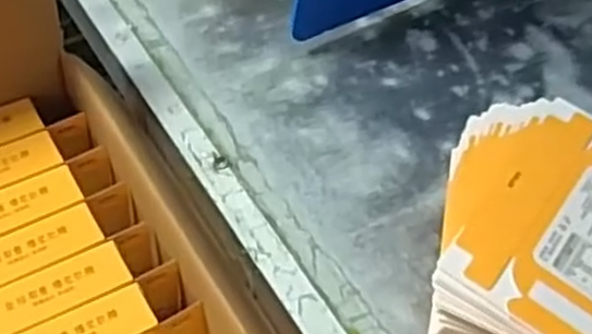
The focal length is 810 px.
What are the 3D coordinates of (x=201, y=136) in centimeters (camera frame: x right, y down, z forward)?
(-7.5, -2.4, 62.5)

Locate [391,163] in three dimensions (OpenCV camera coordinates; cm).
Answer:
(7.3, -0.3, 63.0)

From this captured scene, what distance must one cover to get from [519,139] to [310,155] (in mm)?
157

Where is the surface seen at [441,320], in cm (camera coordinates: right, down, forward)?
(8.8, 9.4, 50.3)

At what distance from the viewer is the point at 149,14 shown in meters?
0.702

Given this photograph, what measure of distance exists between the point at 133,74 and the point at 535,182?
0.325 m

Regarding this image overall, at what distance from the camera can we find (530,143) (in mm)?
549

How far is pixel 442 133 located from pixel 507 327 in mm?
208

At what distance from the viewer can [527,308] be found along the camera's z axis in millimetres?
479

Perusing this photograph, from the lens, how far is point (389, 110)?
0.661 meters

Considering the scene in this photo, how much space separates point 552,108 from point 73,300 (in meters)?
0.355

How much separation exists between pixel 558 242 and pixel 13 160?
383 millimetres

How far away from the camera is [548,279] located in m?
0.491

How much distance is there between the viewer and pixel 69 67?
0.626 meters

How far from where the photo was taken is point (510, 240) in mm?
502

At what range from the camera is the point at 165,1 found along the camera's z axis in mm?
714

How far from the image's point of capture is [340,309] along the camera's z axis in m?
0.546
